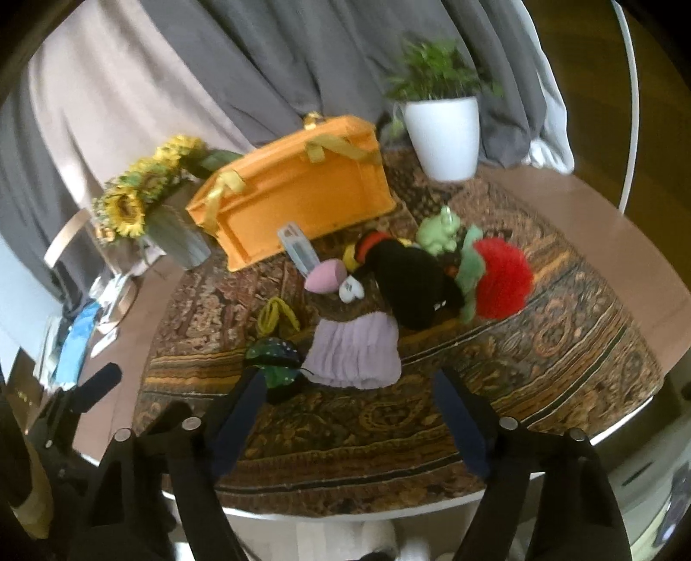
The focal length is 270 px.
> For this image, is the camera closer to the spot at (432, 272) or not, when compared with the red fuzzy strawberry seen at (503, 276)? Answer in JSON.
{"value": false}
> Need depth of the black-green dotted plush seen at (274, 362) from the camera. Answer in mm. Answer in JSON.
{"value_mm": 218}
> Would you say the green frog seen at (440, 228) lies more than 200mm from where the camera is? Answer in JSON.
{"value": true}
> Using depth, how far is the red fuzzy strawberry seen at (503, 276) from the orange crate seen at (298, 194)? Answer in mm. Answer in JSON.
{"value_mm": 286}
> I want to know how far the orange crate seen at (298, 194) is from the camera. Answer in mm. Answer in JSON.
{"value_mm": 355}
